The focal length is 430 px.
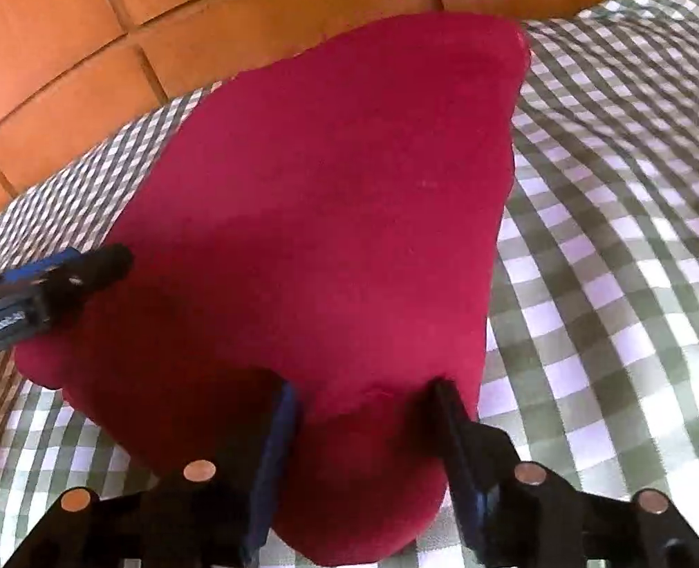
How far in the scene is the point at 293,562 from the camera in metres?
0.127

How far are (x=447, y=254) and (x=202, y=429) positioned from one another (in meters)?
0.094

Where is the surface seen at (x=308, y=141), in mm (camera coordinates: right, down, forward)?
(-18, -60, 172)

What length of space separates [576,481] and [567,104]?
0.300 m

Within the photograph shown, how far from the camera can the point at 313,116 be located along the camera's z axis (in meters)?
0.183

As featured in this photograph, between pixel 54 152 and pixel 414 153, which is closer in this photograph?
pixel 414 153

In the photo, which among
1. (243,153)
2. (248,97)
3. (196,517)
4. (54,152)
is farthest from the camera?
(54,152)

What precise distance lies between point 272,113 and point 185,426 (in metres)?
0.152

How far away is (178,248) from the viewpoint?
0.160 metres

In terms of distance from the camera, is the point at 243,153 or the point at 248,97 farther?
the point at 248,97

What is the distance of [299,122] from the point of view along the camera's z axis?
18.4 centimetres

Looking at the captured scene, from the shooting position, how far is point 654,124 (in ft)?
0.827

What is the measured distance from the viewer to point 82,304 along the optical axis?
0.154 metres

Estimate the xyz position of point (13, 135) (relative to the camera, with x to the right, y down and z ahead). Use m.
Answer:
(-0.584, -0.256, 0.530)

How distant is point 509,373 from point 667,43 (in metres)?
0.448

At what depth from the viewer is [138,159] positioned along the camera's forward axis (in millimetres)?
435

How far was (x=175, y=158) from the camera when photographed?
0.693 ft

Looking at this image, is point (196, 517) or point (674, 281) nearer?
point (196, 517)

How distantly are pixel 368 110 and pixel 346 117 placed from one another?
1.0 centimetres

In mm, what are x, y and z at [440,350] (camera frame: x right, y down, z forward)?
(26, 19, 116)

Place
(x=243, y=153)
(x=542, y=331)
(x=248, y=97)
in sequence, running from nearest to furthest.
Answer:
(x=542, y=331), (x=243, y=153), (x=248, y=97)

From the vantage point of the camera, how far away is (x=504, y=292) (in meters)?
0.178

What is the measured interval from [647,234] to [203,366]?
202 mm
